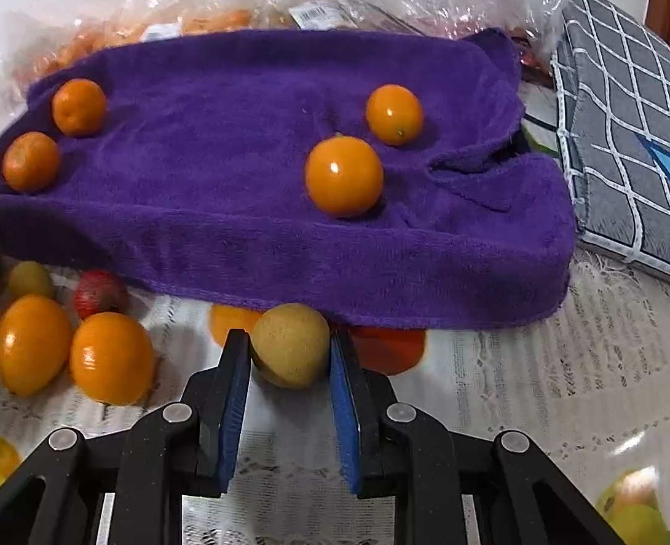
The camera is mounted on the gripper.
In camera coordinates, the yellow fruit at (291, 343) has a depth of 11.0 centimeters.
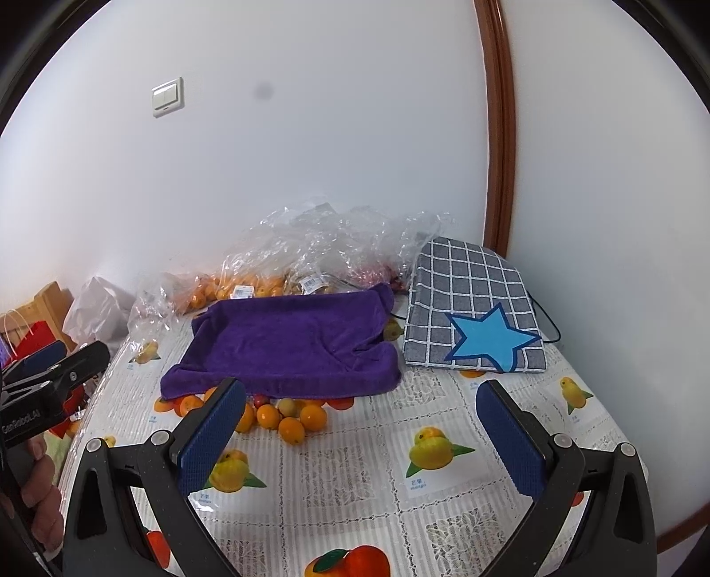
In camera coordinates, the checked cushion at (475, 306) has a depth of 47.0 centimeters.
